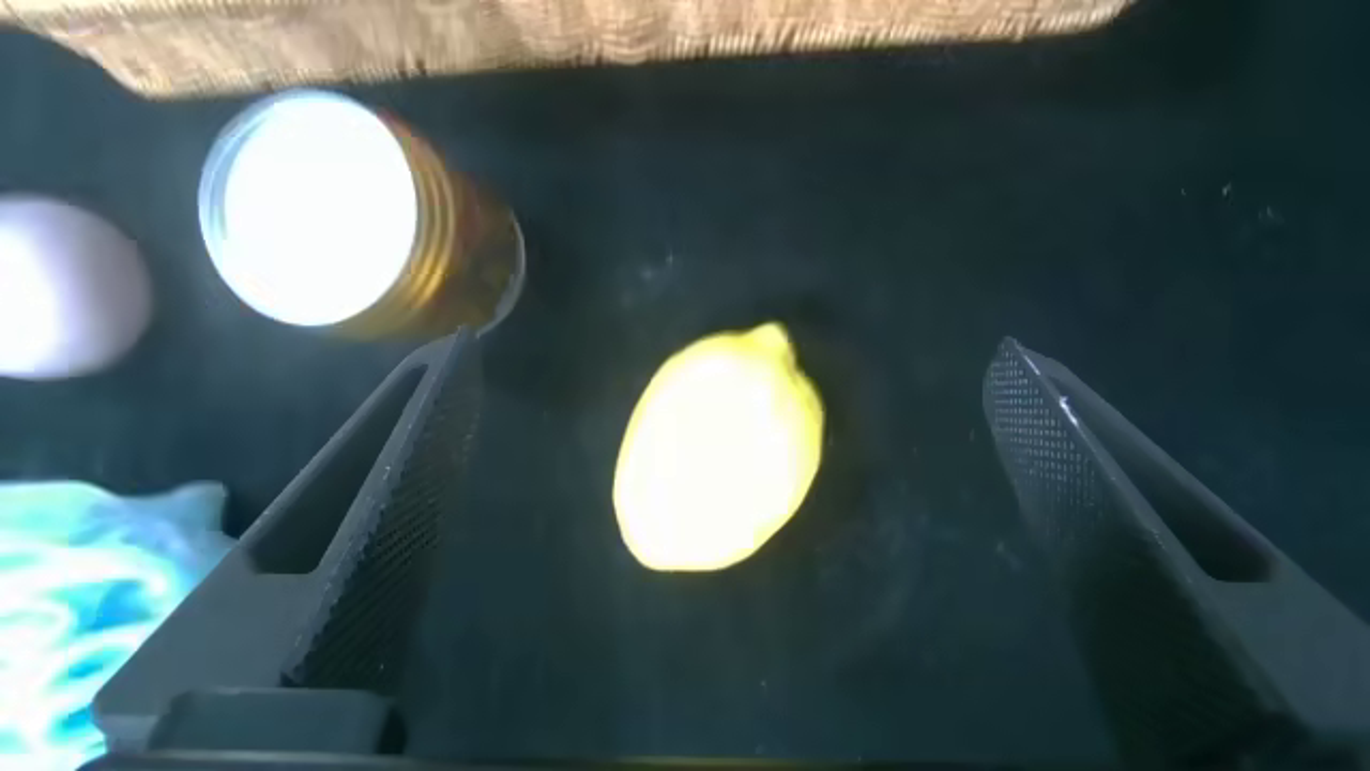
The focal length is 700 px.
The lemon has a width of 7.3cm.
